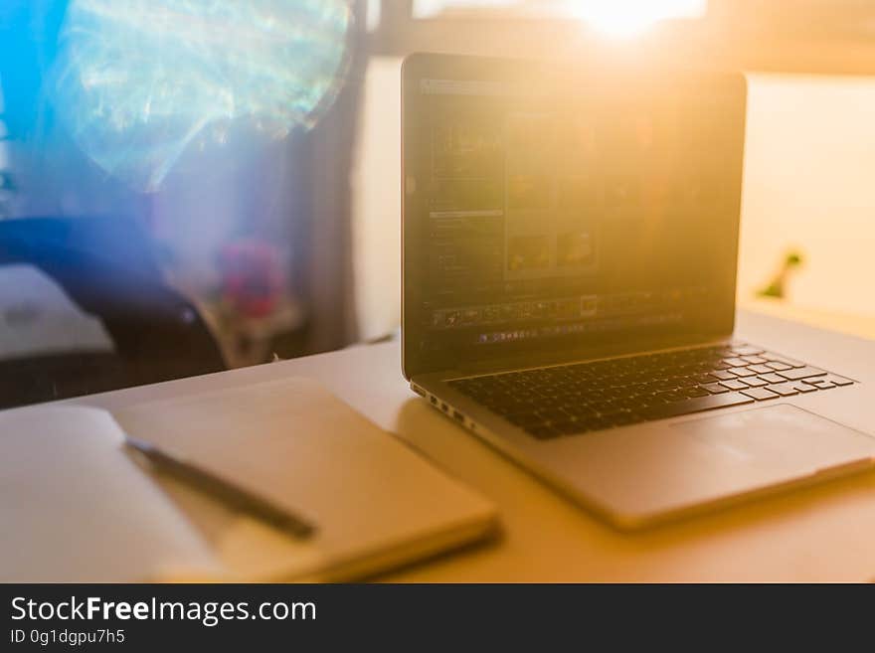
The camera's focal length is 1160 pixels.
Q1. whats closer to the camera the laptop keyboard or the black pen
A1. the black pen

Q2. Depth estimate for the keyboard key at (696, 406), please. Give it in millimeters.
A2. ~770mm

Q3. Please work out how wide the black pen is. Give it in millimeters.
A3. ~11mm

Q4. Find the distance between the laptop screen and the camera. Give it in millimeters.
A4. ~873mm

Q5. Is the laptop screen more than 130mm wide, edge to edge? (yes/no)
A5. yes

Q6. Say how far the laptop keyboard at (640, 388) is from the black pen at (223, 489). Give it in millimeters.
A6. ~308mm

